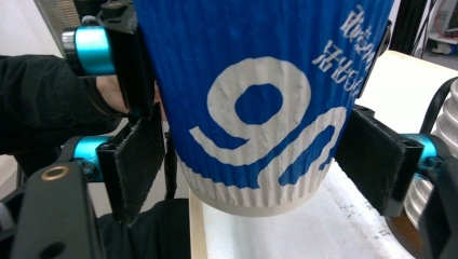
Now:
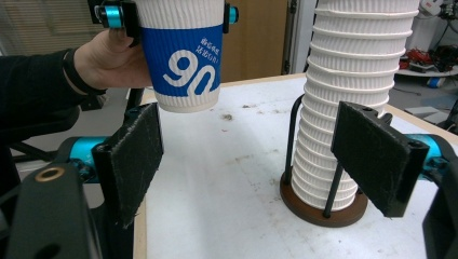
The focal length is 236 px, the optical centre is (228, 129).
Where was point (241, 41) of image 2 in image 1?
hidden
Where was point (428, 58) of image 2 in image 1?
out of view
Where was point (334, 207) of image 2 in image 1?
out of view
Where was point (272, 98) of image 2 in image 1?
hidden
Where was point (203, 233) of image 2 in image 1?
out of view
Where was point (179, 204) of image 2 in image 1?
[248, 232]
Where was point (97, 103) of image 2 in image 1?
hidden
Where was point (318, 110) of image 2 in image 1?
out of view
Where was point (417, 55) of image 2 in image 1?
out of view
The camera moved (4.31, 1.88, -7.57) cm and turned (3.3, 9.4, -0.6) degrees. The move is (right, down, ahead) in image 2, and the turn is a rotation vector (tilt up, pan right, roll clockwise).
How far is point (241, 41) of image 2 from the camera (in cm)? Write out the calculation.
Same point in image 1: hidden, so can't triangulate
Estimated depth ≈ 195.2 cm
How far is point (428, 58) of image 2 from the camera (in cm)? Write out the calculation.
Same point in image 1: out of view, so can't triangulate
Estimated depth ≈ 242.6 cm
